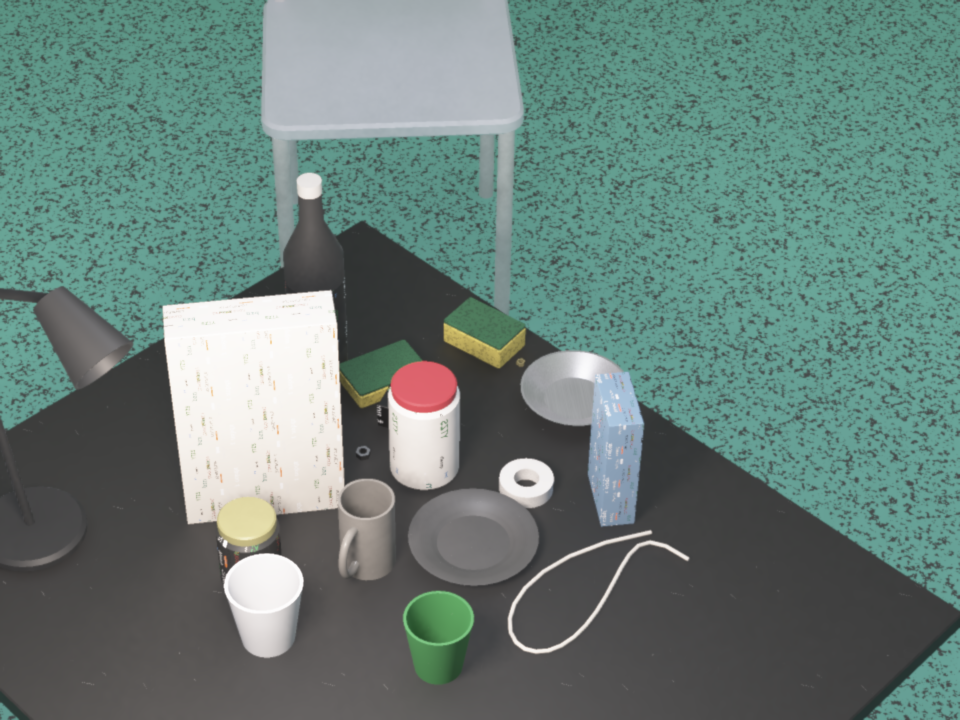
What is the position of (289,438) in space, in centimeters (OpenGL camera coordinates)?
(-22.3, -9.2, -230.5)

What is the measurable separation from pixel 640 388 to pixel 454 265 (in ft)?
1.54

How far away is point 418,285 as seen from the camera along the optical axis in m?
2.71

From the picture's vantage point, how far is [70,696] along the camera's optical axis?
2.18m

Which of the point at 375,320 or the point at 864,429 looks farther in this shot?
the point at 864,429

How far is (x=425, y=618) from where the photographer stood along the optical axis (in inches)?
86.89

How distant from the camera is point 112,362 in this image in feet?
6.68

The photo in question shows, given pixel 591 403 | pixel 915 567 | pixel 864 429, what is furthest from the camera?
pixel 864 429

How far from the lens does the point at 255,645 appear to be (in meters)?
2.21

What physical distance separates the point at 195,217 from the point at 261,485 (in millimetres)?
1547

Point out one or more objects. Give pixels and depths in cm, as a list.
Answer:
- box [256, 402]: 225.8 cm

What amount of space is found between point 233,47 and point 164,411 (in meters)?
1.88

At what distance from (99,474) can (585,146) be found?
1.80 meters

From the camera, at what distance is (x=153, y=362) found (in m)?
2.59

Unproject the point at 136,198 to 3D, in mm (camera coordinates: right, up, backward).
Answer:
(-673, 316, -3850)

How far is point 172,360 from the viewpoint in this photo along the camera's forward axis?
219.5 centimetres

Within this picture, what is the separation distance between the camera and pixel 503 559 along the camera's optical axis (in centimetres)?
233.4

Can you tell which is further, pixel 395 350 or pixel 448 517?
pixel 395 350
